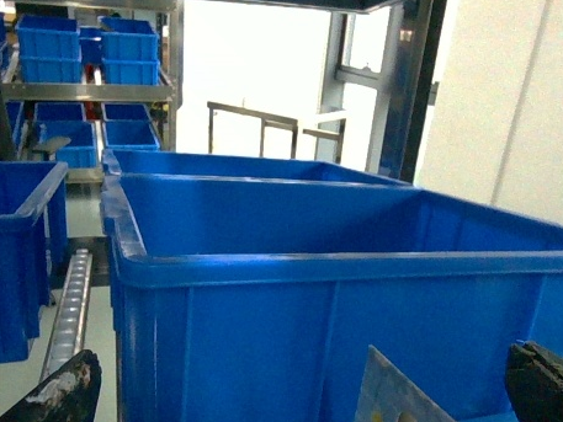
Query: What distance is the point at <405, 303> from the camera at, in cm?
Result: About 36.2 cm.
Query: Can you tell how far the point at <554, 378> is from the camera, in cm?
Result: About 8.7 cm.
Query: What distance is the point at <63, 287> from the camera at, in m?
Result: About 0.768 m.
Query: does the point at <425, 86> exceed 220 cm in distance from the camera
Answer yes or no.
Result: No.
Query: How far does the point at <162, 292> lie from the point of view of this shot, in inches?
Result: About 11.5 in.
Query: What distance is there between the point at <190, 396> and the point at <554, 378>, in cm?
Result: About 27.3 cm.
